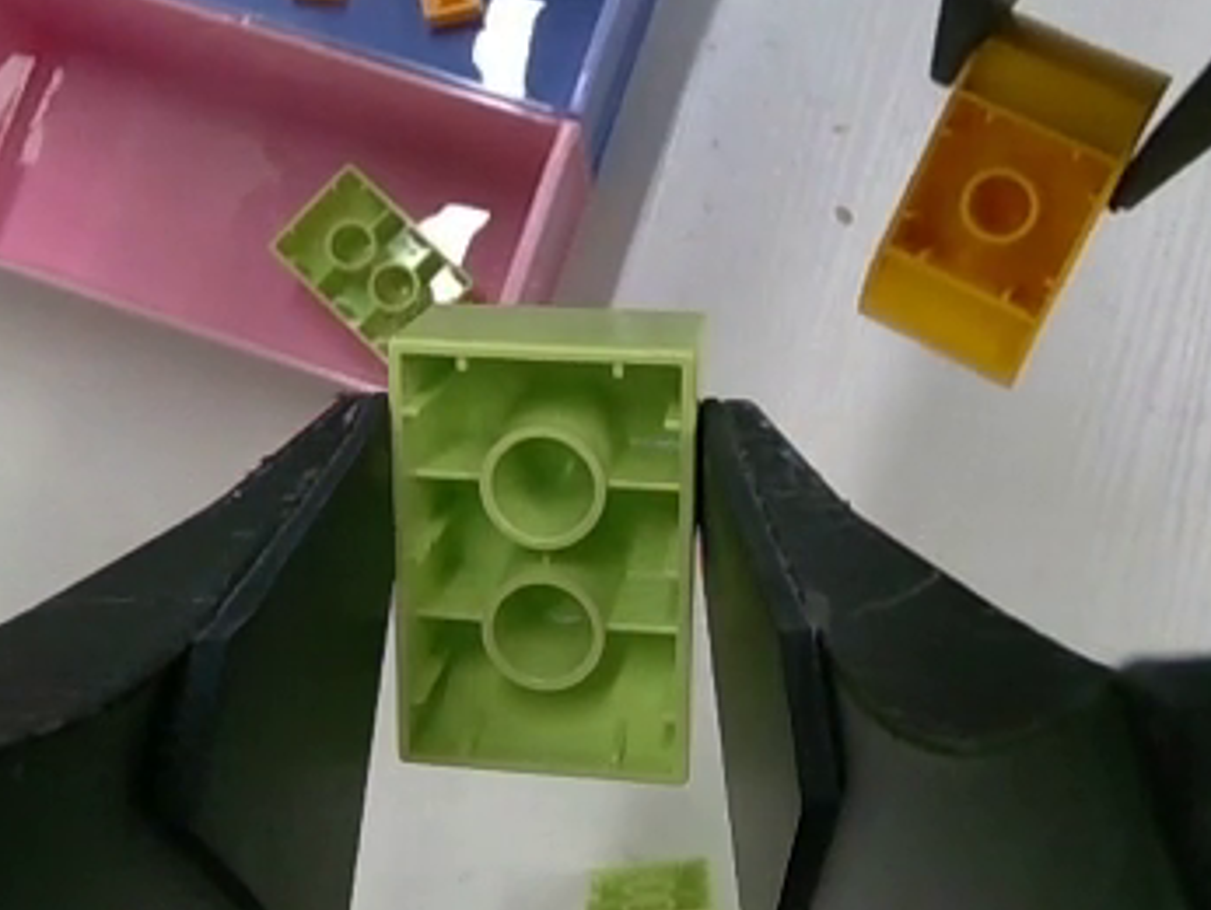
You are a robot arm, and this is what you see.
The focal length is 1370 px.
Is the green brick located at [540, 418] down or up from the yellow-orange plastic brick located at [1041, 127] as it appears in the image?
down
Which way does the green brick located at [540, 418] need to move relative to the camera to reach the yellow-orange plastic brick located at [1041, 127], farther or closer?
farther
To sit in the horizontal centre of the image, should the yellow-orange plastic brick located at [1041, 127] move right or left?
left
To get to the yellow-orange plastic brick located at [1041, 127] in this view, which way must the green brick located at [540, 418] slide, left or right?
right
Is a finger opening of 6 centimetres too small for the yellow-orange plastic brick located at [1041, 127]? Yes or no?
No
